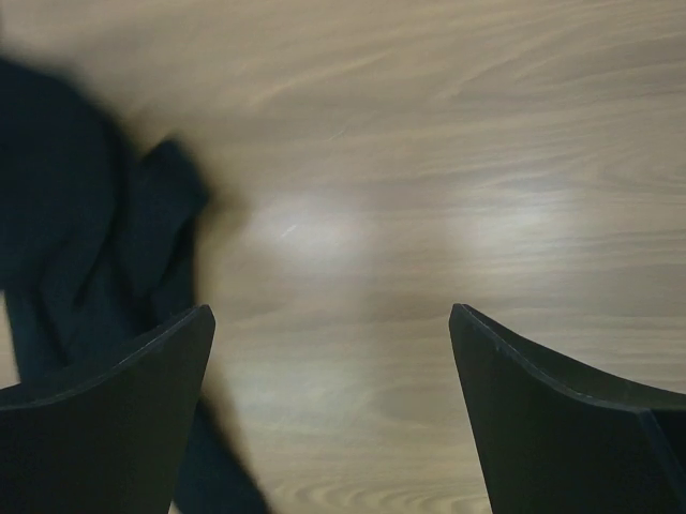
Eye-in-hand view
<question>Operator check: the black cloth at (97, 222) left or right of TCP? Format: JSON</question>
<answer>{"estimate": "left"}</answer>
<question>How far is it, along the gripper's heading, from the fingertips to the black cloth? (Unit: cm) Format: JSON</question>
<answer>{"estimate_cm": 14.8}</answer>
